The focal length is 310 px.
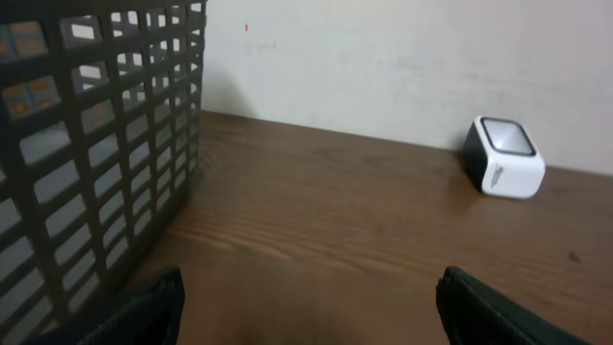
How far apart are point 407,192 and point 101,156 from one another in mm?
391

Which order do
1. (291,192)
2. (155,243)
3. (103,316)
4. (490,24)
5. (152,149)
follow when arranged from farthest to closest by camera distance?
(490,24) → (291,192) → (155,243) → (152,149) → (103,316)

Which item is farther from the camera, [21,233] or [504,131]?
[504,131]

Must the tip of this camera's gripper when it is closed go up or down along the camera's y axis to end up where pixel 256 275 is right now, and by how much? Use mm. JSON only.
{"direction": "down", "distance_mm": 66}

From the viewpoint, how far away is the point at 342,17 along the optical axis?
0.524 metres

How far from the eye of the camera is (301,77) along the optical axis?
1.922 ft

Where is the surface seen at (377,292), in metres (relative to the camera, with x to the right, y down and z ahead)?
(0.067, 0.116, 0.302)

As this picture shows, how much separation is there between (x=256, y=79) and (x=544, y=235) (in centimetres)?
53.1

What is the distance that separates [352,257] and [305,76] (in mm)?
372

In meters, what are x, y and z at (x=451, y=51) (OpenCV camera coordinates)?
(0.242, -0.208, 0.525)

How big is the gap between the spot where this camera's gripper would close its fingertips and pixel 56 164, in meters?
0.146

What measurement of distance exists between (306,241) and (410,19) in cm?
40.3

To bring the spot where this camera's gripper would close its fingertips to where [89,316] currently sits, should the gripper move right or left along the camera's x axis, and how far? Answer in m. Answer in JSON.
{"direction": "left", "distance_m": 0.044}

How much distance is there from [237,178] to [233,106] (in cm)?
24.6

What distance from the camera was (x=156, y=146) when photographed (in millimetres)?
273

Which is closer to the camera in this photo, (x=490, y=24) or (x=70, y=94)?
(x=70, y=94)

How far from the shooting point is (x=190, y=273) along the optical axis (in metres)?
0.296

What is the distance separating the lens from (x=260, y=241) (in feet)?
1.126

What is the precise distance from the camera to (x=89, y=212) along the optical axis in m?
0.192

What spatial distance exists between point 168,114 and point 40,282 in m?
0.162

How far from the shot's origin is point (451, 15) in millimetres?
498

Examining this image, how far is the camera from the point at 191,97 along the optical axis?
12.78 inches

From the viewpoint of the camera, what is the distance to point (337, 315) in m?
0.276

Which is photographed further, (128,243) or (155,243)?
(155,243)

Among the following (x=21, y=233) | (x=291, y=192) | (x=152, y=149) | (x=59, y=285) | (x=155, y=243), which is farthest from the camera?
(x=291, y=192)

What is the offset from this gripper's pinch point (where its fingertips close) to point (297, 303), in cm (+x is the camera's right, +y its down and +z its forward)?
(-1.0, 8.4, 18.7)

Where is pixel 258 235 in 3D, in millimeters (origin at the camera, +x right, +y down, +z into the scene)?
(-58, 69, 352)
